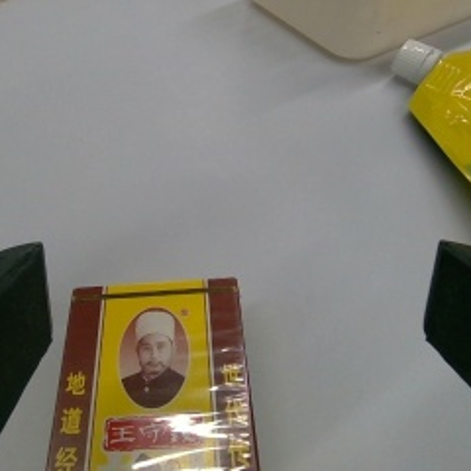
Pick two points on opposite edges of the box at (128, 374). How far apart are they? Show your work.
Physical size ≈ 5.6 cm
Edges: (61, 374), (246, 374)
Apparent size = 246 − 61 = 185 px
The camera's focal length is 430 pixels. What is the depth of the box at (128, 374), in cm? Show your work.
Depth = focal length × physical size ÷ apparent size = 430 × 5.6 ÷ 185 = 13.0 cm
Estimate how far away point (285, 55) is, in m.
0.28
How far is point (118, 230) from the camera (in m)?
0.20
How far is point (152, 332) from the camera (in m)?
0.14
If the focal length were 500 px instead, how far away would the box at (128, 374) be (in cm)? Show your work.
Depth = focal length × physical size ÷ apparent size = 500 × 5.6 ÷ 185 = 15.1 cm
